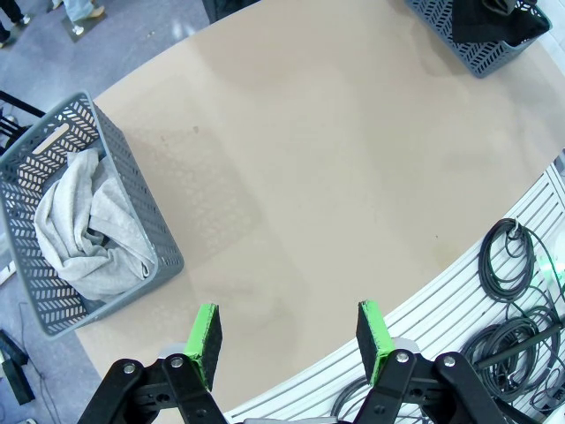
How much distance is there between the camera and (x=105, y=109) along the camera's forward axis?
0.509 m

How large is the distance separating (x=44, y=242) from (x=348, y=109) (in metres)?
0.506

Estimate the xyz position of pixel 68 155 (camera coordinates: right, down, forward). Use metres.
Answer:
(-0.371, -0.103, 0.462)

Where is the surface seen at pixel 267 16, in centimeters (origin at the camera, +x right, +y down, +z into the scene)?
(-2.8, -37.7, 52.7)

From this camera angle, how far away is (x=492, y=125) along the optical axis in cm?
48.8

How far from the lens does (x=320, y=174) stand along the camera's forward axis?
18.91 inches

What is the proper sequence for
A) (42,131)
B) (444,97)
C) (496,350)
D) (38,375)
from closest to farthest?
(42,131) → (444,97) → (496,350) → (38,375)

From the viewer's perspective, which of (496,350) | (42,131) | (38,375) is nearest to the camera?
(42,131)

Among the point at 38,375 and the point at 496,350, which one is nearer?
the point at 496,350

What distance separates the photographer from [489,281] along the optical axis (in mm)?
574

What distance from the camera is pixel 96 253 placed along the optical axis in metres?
0.396

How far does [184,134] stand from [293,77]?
206 millimetres

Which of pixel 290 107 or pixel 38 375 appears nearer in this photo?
pixel 290 107

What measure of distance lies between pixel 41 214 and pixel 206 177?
262 mm

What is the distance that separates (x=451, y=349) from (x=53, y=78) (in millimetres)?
2353

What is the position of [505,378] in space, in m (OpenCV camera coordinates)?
(0.505, 0.371, 0.523)

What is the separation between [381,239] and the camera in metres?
0.465

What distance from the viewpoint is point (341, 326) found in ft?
1.472

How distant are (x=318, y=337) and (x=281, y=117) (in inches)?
13.63

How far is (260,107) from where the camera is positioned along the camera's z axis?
499 mm

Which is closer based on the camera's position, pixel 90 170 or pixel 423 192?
pixel 90 170

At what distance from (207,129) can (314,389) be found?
1.720ft

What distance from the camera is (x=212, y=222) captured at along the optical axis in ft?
1.556
